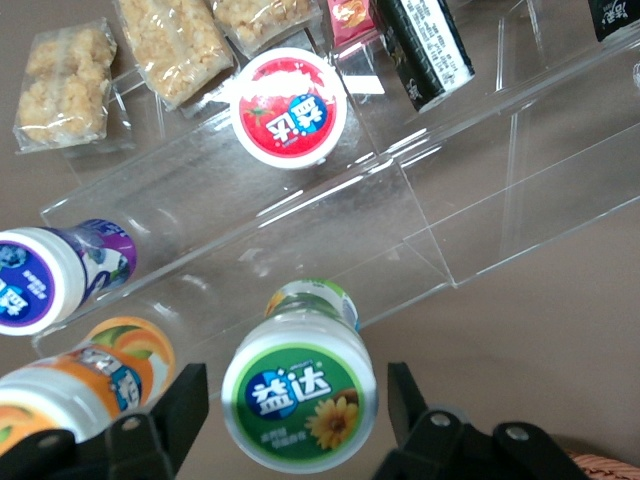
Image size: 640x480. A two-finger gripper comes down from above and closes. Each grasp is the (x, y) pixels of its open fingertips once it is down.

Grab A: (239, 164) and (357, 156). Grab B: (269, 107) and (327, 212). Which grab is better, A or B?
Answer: A

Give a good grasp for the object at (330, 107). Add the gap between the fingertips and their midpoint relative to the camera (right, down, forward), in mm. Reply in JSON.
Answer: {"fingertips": [[235, 158], [357, 80]], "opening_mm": 77, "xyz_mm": [-16, -65, 207]}

